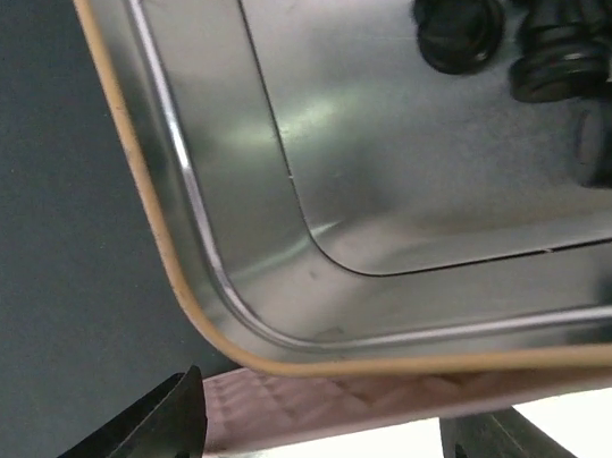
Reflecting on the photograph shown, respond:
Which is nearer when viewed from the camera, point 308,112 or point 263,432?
point 263,432

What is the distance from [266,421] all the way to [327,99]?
0.078m

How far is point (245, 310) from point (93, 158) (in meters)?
0.110

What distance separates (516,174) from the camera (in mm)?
100

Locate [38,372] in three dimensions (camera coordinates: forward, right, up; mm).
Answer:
(211, -126, -68)

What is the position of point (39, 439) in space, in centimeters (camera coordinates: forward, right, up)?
(22.5, -13.5, -10.7)

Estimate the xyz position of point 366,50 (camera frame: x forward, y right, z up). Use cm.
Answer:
(10.7, 1.4, 4.3)

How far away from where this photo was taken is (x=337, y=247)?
12.5 centimetres

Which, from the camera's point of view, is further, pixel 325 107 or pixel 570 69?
pixel 325 107

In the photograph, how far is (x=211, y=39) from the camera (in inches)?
3.97

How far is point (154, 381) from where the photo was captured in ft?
0.570

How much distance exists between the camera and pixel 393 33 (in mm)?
104

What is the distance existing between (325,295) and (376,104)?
4.8 centimetres

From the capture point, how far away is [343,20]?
0.355 feet

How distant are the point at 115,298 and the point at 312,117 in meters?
0.109

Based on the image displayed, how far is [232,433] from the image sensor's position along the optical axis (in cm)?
9.3

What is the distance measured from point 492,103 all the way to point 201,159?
0.065 metres

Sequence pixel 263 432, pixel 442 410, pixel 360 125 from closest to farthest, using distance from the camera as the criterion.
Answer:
1. pixel 442 410
2. pixel 263 432
3. pixel 360 125

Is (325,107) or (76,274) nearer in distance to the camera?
(325,107)

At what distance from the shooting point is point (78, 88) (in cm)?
15.8

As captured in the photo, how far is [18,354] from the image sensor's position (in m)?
0.215

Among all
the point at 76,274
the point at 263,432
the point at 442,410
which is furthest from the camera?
the point at 76,274

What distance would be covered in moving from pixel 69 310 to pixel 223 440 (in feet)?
0.414
